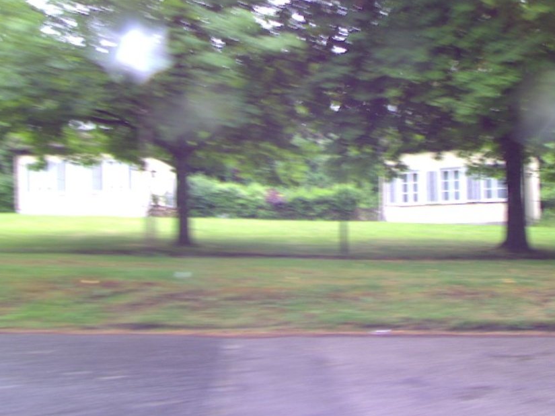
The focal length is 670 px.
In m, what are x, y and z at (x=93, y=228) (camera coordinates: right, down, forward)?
(-6.23, 0.68, 22.63)

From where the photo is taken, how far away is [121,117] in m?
17.7

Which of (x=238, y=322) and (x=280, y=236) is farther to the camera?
(x=280, y=236)

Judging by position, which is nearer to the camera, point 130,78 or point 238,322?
point 238,322

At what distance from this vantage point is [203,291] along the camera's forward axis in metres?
10.5

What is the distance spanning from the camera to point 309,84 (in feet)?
54.6

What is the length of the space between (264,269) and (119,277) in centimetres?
248

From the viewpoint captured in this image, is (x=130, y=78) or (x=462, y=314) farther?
(x=130, y=78)

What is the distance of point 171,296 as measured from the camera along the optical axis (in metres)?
10.4

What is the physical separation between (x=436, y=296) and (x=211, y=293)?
11.7 ft

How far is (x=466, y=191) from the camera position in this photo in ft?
108

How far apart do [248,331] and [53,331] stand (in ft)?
9.03

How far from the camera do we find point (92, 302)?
33.6 ft

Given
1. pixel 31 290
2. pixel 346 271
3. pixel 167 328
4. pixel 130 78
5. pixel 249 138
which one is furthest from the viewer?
pixel 249 138

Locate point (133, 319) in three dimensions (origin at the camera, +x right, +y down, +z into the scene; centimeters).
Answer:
(-214, 160, 990)

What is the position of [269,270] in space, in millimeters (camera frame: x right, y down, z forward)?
(-133, 1037, 11453)

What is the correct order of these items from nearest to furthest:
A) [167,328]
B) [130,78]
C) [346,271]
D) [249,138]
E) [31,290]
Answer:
1. [167,328]
2. [31,290]
3. [346,271]
4. [130,78]
5. [249,138]

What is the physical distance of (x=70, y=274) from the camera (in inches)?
430

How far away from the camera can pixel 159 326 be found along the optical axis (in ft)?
32.2

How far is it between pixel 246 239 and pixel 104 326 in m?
10.4

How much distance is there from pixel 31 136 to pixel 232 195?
20.2m

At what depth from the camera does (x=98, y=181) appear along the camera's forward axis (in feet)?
126

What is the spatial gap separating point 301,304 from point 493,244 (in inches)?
425
